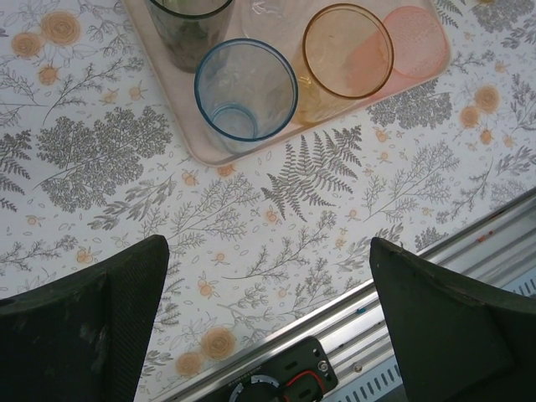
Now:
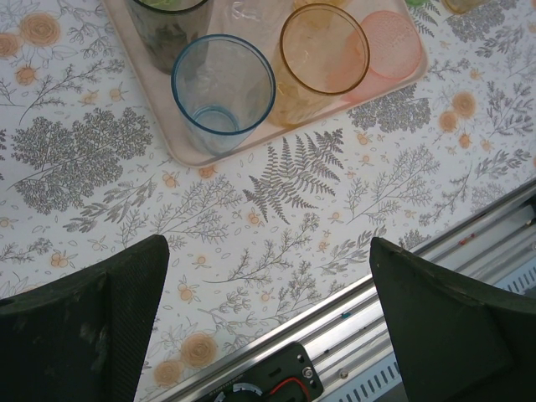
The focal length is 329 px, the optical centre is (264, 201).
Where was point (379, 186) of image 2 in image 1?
[397, 183]
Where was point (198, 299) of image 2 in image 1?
[218, 294]
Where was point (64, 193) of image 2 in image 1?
[88, 192]
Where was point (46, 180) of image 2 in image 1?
[70, 179]
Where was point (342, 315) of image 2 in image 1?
[358, 310]
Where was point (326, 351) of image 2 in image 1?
[340, 345]
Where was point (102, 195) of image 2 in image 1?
[124, 193]
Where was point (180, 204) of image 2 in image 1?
[199, 202]
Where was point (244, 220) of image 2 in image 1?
[262, 218]
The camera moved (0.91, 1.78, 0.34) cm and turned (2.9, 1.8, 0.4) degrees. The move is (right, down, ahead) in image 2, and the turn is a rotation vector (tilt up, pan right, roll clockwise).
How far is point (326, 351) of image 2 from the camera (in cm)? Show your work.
Match in image 1: (340, 345)
Lens distortion: small
With the camera's turn undone = (340, 345) rotated by (-2.9, -1.8, -0.4) degrees = (332, 364)
Disparity in y = 364 - 351 = 13 px
Pixels from centre = 364 - 201 = 163 px
Depth = (focal length × move down - pixels from centre × move ahead) / disparity = (329 × 1.78 - 163 × 0.34) / 13 = (585.62 - 55.42) / 13 = 530.2 / 13 = 40.8 cm
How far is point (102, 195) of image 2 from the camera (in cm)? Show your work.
Match in image 1: (124, 193)
Lens distortion: small
With the camera's turn undone = (124, 193) rotated by (-2.9, -1.8, -0.4) degrees = (112, 211)
Disparity in y = 211 - 195 = 16 px
Pixels from centre = 211 - 201 = 10 px
Depth = (focal length × move down - pixels from centre × move ahead) / disparity = (329 × 1.78 - 10 × 0.34) / 16 = (585.62 - 3.4) / 16 = 582.22 / 16 = 36.4 cm
